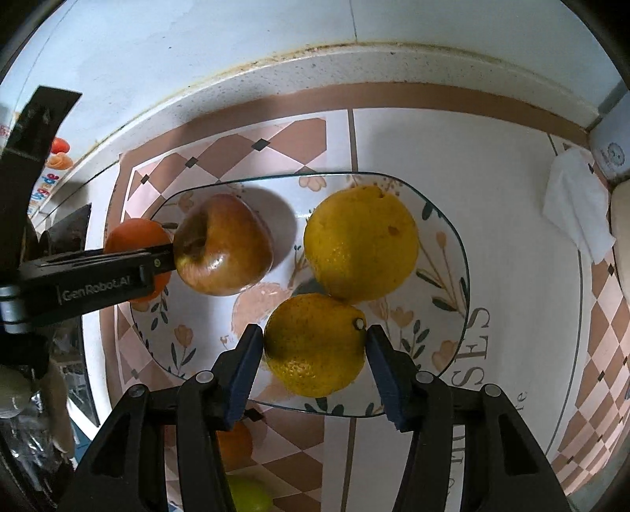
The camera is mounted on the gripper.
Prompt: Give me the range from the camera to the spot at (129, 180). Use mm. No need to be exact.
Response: About 246 mm.

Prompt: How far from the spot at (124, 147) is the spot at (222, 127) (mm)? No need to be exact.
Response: roughly 182 mm

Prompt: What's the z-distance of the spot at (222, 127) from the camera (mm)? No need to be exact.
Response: 214 mm.

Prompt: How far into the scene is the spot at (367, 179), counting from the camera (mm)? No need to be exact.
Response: It's about 148 mm away.

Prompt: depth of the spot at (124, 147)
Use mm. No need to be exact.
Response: 240 mm.

